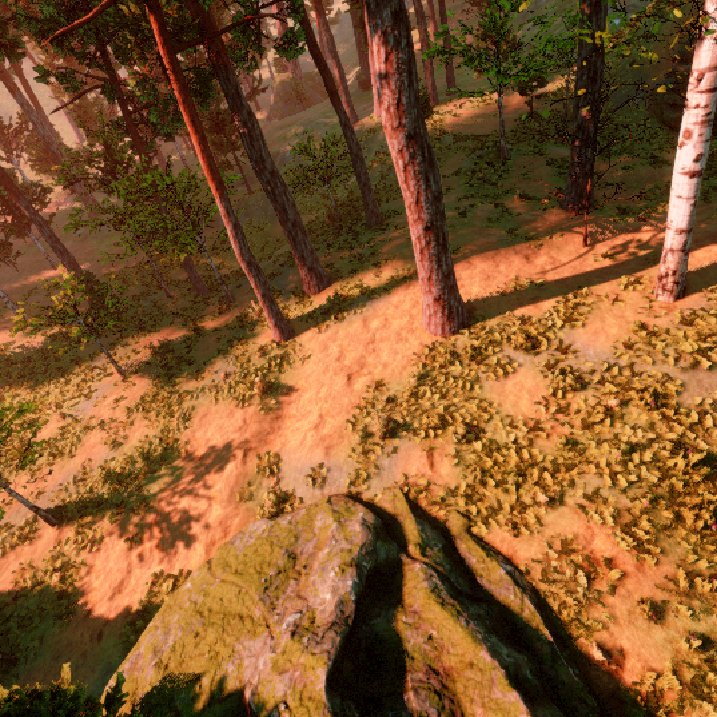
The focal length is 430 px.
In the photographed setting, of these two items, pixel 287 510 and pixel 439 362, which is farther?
pixel 439 362

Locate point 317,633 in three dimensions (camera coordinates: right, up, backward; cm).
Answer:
(-67, -434, -678)

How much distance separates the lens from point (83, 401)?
19.1 metres

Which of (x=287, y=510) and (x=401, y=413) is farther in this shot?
(x=401, y=413)

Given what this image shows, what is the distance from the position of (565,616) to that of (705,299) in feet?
32.0

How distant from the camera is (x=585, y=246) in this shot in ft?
54.3

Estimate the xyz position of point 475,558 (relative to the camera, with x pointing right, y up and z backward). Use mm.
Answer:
(2447, -4201, -9171)

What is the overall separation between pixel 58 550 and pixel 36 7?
158ft

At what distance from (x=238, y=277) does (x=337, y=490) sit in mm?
19098

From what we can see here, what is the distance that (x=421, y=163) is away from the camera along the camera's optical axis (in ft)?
36.7

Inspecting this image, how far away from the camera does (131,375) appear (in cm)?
1960

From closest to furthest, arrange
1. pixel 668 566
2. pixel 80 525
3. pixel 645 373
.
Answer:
pixel 668 566, pixel 645 373, pixel 80 525

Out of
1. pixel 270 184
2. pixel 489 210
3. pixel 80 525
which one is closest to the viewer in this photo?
pixel 80 525

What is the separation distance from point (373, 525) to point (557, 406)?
5908 millimetres

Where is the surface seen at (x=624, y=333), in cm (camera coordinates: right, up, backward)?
(747, 73, -1246)

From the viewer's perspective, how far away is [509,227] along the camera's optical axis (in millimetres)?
18610

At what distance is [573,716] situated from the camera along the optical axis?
6580 mm

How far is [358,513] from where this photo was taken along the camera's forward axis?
9.97 m

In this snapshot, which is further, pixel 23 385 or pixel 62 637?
pixel 23 385

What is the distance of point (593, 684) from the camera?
722cm

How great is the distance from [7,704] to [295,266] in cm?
2008

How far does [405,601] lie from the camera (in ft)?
25.9

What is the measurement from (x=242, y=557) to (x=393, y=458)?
180 inches
